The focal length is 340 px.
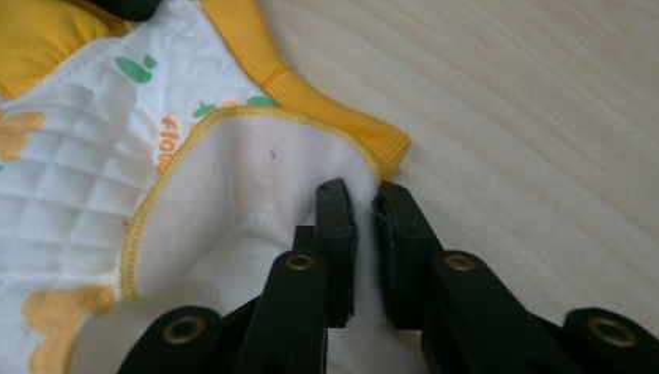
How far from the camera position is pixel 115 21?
12.2cm

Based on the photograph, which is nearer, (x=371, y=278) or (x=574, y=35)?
(x=371, y=278)

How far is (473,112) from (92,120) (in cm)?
12.3

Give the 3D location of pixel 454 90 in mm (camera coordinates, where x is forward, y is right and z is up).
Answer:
(130, 48, 37)

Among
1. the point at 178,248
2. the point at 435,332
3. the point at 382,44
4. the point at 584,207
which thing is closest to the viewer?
the point at 435,332

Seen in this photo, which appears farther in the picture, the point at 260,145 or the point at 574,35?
the point at 574,35

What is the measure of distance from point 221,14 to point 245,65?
0.071ft

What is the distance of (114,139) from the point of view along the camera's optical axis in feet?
0.31

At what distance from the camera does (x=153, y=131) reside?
10.1 cm

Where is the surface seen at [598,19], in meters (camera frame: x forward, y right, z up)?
(0.133, 0.105, 0.065)

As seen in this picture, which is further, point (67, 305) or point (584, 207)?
point (584, 207)

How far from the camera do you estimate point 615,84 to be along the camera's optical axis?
0.411 feet

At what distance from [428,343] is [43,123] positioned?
0.11 m

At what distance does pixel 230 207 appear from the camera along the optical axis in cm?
9.6

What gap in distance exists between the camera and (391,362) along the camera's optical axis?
8.7 cm

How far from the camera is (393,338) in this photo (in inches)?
3.45

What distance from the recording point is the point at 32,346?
0.257 feet

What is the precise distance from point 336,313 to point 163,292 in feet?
0.16

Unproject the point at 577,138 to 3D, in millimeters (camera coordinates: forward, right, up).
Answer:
(121, 88, 17)

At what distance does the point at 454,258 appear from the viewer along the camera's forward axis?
0.231ft

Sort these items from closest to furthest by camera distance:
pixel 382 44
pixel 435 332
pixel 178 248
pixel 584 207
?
pixel 435 332, pixel 178 248, pixel 584 207, pixel 382 44

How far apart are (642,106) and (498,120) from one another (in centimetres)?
5.0

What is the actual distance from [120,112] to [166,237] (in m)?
0.04
